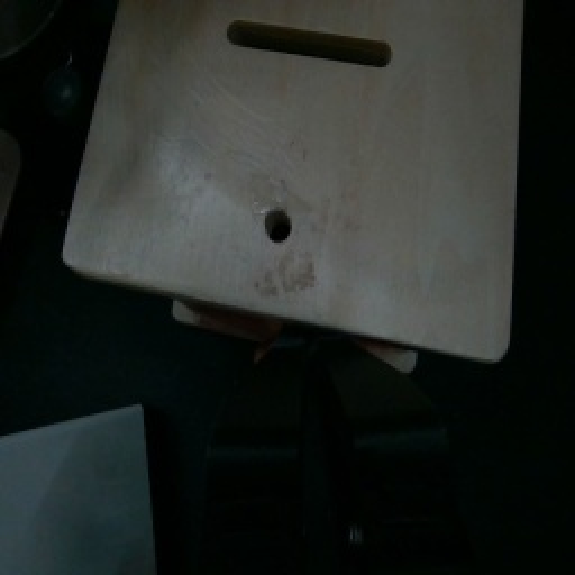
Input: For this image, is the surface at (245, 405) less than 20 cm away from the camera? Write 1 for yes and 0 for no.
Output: 1
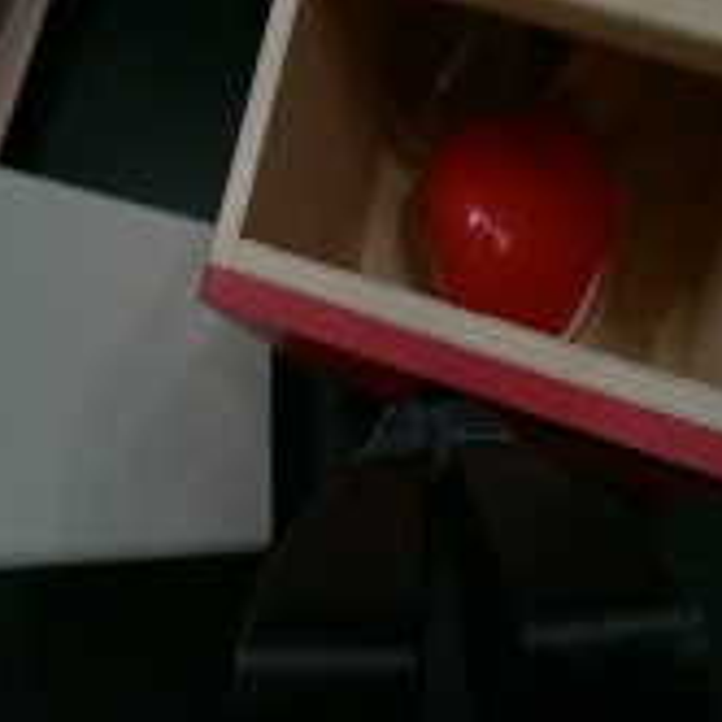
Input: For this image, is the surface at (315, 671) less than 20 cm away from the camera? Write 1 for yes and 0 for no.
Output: 1
